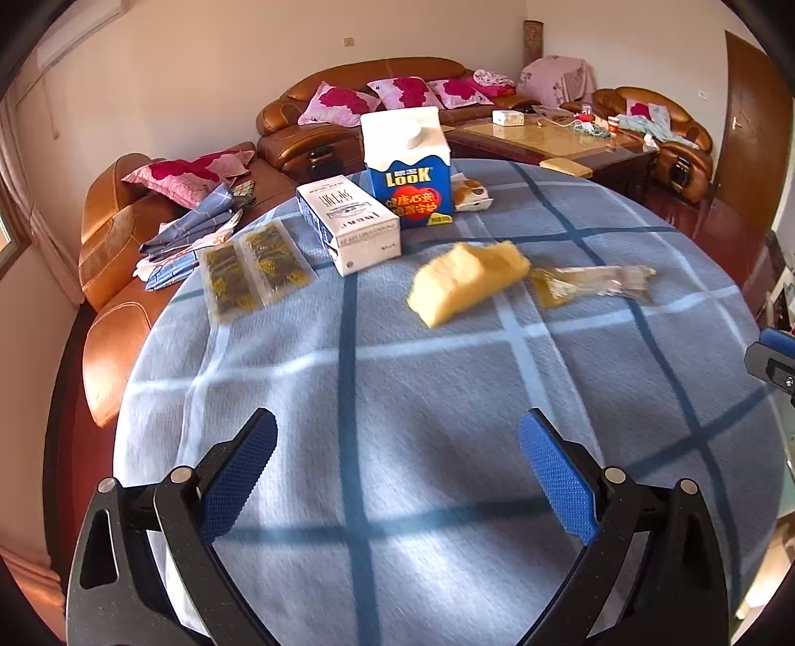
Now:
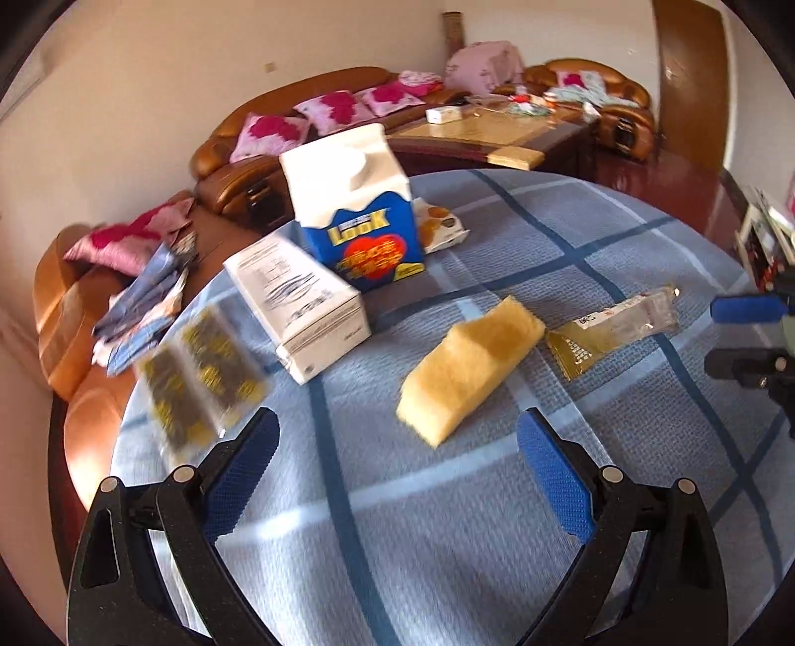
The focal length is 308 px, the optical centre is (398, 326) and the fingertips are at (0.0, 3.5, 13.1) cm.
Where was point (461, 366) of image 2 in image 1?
[458, 267]
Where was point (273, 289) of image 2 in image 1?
[335, 208]
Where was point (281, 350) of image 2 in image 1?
[330, 250]
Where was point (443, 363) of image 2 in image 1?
[446, 263]
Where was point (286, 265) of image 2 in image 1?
[348, 195]
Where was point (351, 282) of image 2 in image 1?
[394, 213]
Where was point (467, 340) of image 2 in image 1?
[467, 251]
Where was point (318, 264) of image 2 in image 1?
[372, 198]
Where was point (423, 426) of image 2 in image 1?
[423, 311]
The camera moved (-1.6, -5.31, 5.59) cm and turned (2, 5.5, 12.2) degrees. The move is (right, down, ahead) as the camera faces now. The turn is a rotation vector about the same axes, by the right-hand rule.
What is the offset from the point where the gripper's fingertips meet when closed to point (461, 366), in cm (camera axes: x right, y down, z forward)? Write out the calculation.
Same point in image 1: (458, 267)
Lens distortion: small
With the camera's turn undone = (458, 267) rotated by (-2, -5.5, -12.2) degrees = (415, 271)
Shift in y = 271 − 366 = -95 px
Pixels from centre = 271 − 326 = -55 px
Depth = (focal length × move down − pixels from centre × move ahead) / shift = (308 × (-5.31) − (-55) × 5.59) / (-95) = (-1635.48 − (-307.45)) / (-95) = -1328.03 / (-95) = 14.0 cm
Right of the camera ≈ 3.0 cm
Down from the camera ≈ 1.9 cm
From the fingertips = (right, down, depth) − fingertips = (3.0, 1.9, 14.0) − (0.0, 3.5, 13.1) = (3.0, -1.6, 0.9) cm
Between the fingers? maybe
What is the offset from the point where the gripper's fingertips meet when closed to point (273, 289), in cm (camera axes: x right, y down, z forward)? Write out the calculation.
Same point in image 1: (335, 208)
Lens distortion: too large to triangulate
Depth ≈ 18.5 cm
Right of the camera ≈ -8.0 cm
Down from the camera ≈ -2.4 cm
From the fingertips = (right, down, depth) − fingertips = (-8.0, -2.4, 18.5) − (0.0, 3.5, 13.1) = (-8.0, -5.9, 5.4) cm
Between the fingers? no
